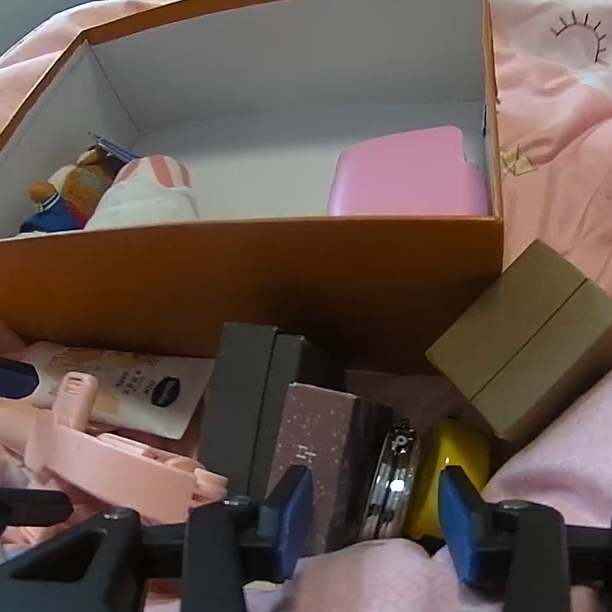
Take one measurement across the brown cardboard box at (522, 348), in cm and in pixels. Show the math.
Physical size ≈ 5.7 cm
Edges: (468, 398), (595, 284)
Apparent size = √((595 - 468)² + (398 - 284)²) = 171 px
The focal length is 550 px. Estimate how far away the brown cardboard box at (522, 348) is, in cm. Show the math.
Distance from the camera = focal length × physical size / apparent size = 550 × 5.7 / 171 = 18.3 cm
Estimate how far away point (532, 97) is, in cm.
36.4
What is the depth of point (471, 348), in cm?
18.5
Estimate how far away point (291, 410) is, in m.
0.17
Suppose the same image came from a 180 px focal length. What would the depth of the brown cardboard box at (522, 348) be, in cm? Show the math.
Distance from the camera = focal length × physical size / apparent size = 180 × 5.7 / 171 = 6.0 cm
